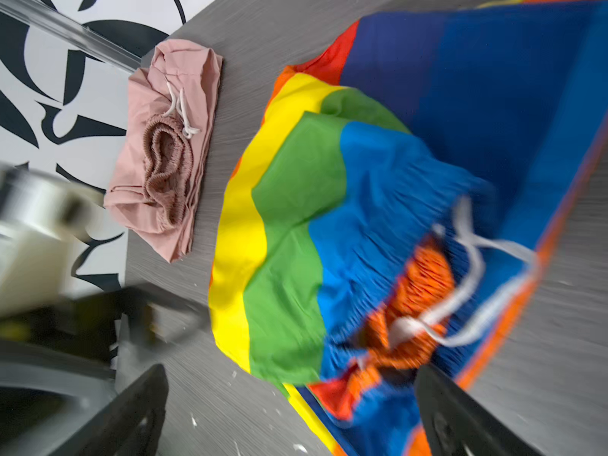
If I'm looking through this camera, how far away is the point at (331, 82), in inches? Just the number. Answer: 9.7
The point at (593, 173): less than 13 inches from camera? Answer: yes
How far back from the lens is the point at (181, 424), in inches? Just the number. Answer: 15.4
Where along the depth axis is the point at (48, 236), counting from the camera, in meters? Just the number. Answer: 0.147
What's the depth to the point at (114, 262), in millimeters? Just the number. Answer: 610
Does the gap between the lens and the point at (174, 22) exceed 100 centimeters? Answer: no
